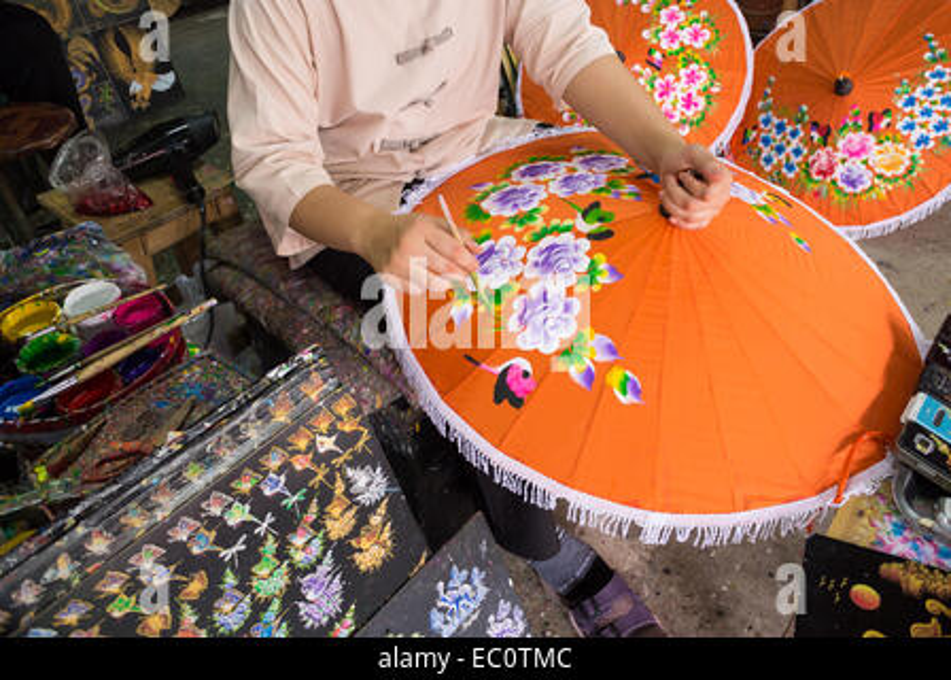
How much distance separates the camera from the open paint pot at <47, 353>? Answer: Its depth is about 91.9 centimeters.
Is it the spot at pixel <824, 387> or the spot at pixel <73, 423> that's closer to the camera? Answer: The spot at pixel <824, 387> is nearer.
From the camera's viewpoint, is the spot at pixel <94, 559> closer in than the paintbrush at <111, 355>? Answer: yes
I'd like the distance from the camera to the spot at pixel <606, 381>. Answer: Its depth is about 71.7 centimeters.
How distant is the open paint pot at <47, 353> from the paintbrush at <111, 355>? Answer: Best guess: 16.0 centimeters.
Determine the distance from the spot at pixel <94, 559> to the spot at pixel <824, 387>. Answer: I get 62.5 centimeters.
